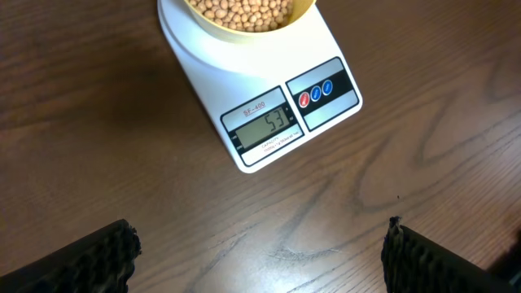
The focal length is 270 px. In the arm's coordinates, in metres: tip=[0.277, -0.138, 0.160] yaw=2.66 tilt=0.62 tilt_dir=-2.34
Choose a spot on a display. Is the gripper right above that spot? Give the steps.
Display: at (272, 121)
Spot straight below the gripper: (227, 204)
Gap right in the image ≈ 0.039 m
Gap up in the image ≈ 0.079 m
Image right, in the arm's axes = (cos(yaw), sin(yaw)) = (cos(2.66), sin(2.66)) = (-0.886, 0.463)
Image up, in the arm's axes = (-sin(yaw), cos(yaw)) = (-0.463, -0.886)
Move = gap right × image right + gap up × image up = 0.039 × (-0.886, 0.463) + 0.079 × (-0.463, -0.886) = (-0.071, -0.052) m
New position = tip + move = (0.277, -0.138) + (-0.071, -0.052) = (0.206, -0.190) m
Distance to move = √((-0.071)² + (-0.052)²) = 0.088 m
Lined up (within 0.02 m)? 0.088 ≥ 0.02, so no
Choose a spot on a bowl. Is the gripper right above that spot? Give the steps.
Bowl: at (225, 33)
Spot straight below the gripper: (227, 204)
Gap right in the image ≈ -0.010 m
Gap up in the image ≈ 0.132 m
Image right, in the arm's axes = (cos(yaw), sin(yaw)) = (cos(2.66), sin(2.66)) = (-0.886, 0.463)
Image up, in the arm's axes = (-sin(yaw), cos(yaw)) = (-0.463, -0.886)
Move = gap right × image right + gap up × image up = -0.010 × (-0.886, 0.463) + 0.132 × (-0.463, -0.886) = (-0.052, -0.122) m
New position = tip + move = (0.277, -0.138) + (-0.052, -0.122) = (0.225, -0.260) m
Distance to move = √((-0.052)² + (-0.122)²) = 0.133 m
Lined up (within 0.02 m)? 0.133 ≥ 0.02, so no
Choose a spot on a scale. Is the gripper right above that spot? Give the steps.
Scale: at (275, 86)
Spot straight below the gripper: (227, 204)
Gap right in the image ≈ 0.041 m
Gap up in the image ≈ 0.113 m
Image right, in the arm's axes = (cos(yaw), sin(yaw)) = (cos(2.66), sin(2.66)) = (-0.886, 0.463)
Image up, in the arm's axes = (-sin(yaw), cos(yaw)) = (-0.463, -0.886)
Move = gap right × image right + gap up × image up = 0.041 × (-0.886, 0.463) + 0.113 × (-0.463, -0.886) = (-0.089, -0.081) m
New position = tip + move = (0.277, -0.138) + (-0.089, -0.081) = (0.188, -0.219) m
Distance to move = √((-0.089)² + (-0.081)²) = 0.120 m
Lined up (within 0.02 m)? 0.120 ≥ 0.02, so no
